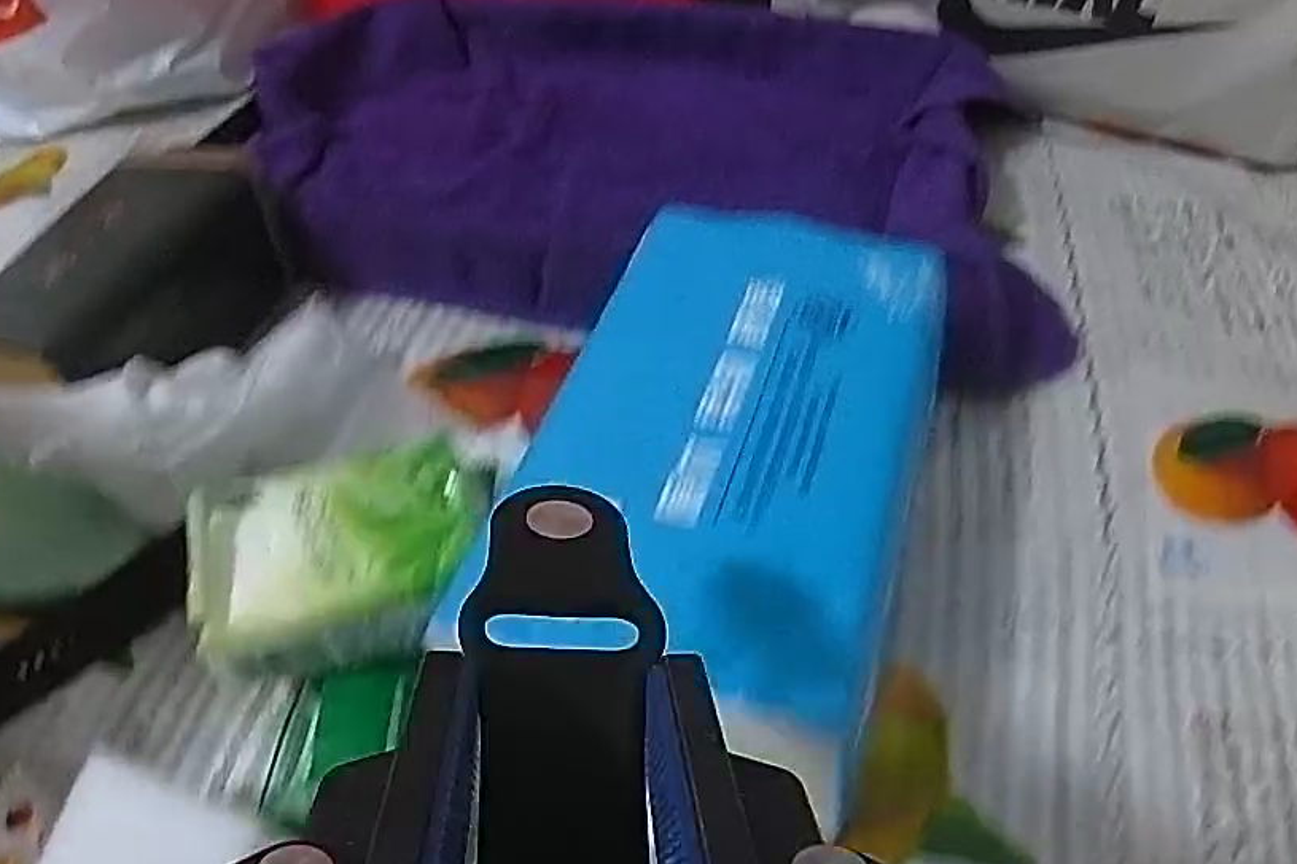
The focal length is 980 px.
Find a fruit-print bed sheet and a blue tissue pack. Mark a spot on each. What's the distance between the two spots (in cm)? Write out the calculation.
Fruit-print bed sheet: at (1270, 646), depth ≈ 21.4 cm
Blue tissue pack: at (748, 389), depth ≈ 22.5 cm
Difference in the image plane ≈ 16.6 cm
Depth difference = 22.5 − 21.4 = 1.1 cm
Distance = √(difference in the image plane² + depth difference²) = √(16.6² + 1.1²) = 16.6 cm
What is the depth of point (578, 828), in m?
0.10
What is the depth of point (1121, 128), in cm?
40.1
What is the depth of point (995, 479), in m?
0.27
